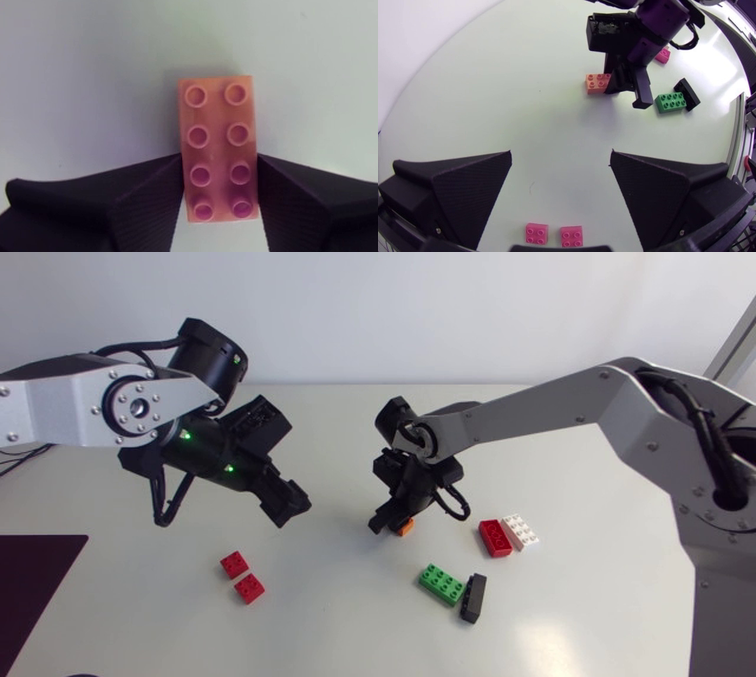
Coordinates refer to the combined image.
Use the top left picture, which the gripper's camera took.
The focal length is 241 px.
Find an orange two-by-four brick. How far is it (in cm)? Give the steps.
Location: (219, 150)
Edges: (181, 150), (256, 147)
Size in the image = √((256 − 181)² + (150 − 147)²) = 75 px
Real size ≈ 3.0 cm
Depth = focal length × real size ÷ size in the image = 241 × 3.0 ÷ 75 = 9.6 cm
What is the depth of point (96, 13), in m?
0.119
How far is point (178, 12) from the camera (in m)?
0.120
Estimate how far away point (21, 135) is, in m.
0.112
